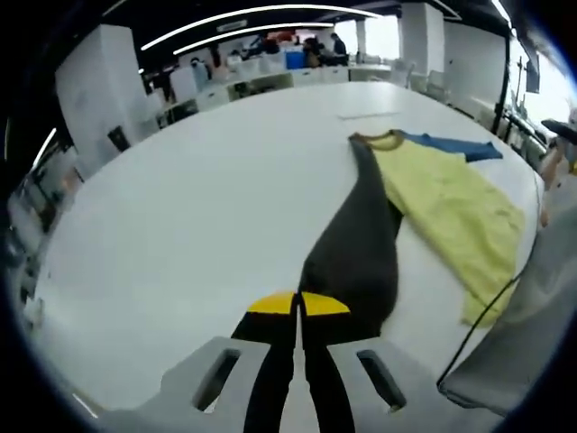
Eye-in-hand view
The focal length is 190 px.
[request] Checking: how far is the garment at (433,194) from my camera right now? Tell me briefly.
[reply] That's 250 millimeters.
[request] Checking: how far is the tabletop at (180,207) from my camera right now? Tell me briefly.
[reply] That's 307 millimeters.
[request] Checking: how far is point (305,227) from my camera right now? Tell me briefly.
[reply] That's 246 millimeters.
